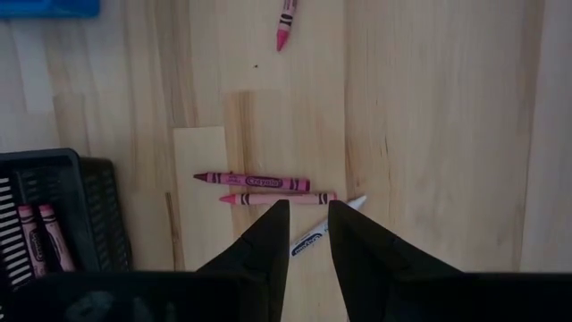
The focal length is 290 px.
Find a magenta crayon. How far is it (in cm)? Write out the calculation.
Location: (287, 183)
Endpoints: (194, 176), (309, 185)
Span in the image = √((309 - 194)² + (185 - 176)²) = 115 px
True span ≈ 9.1 cm
Distance from the camera = focal length · true span / span in the image = 290 · 9.1 / 115 = 22.9 cm
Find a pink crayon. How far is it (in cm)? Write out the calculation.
Location: (243, 198)
Endpoints: (220, 199), (336, 199)
Span in the image = 336 - 220 = 116 px
True span ≈ 9.2 cm
Distance from the camera = focal length · true span / span in the image = 290 · 9.2 / 116 = 23.0 cm
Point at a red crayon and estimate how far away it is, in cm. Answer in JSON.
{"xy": [289, 18], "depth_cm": 20.5}
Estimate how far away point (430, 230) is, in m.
0.229
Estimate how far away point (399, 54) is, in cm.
20.9
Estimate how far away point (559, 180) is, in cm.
21.7
